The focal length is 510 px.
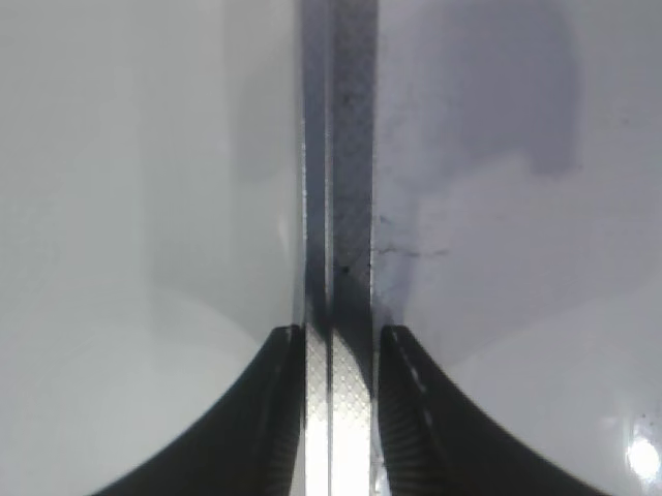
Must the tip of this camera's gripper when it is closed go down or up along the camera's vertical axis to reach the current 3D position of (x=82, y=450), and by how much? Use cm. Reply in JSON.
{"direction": "down", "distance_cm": 2.3}

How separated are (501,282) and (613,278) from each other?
0.028m

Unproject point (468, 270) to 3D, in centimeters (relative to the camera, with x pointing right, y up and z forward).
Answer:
(3.3, -0.9, 12.1)

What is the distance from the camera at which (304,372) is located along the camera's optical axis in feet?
0.401

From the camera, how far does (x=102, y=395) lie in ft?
0.409

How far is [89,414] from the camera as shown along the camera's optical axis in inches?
4.94

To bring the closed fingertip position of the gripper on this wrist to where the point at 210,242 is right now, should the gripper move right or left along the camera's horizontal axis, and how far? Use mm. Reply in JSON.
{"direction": "left", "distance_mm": 30}

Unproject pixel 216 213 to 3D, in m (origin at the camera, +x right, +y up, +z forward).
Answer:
(-0.026, 0.004, 0.116)

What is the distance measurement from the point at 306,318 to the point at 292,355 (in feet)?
0.068

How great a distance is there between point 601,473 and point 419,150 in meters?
0.100

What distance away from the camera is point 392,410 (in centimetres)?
10.0

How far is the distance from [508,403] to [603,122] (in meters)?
0.072

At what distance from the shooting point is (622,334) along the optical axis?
129 millimetres

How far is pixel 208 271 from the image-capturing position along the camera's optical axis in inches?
4.69

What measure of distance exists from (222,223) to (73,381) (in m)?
0.053

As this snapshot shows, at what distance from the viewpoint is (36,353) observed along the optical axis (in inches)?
4.77

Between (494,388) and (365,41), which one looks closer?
(365,41)

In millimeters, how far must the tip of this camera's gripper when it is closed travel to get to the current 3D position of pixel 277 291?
23

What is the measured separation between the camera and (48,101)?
0.358 ft

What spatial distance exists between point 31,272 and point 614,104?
138mm

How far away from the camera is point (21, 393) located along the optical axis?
12.3 cm

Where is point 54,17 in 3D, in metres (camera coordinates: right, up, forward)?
(-0.057, 0.044, 0.106)

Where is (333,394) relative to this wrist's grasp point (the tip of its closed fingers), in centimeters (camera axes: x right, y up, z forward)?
(-0.2, -0.8, 0.4)

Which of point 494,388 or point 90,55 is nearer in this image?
point 90,55
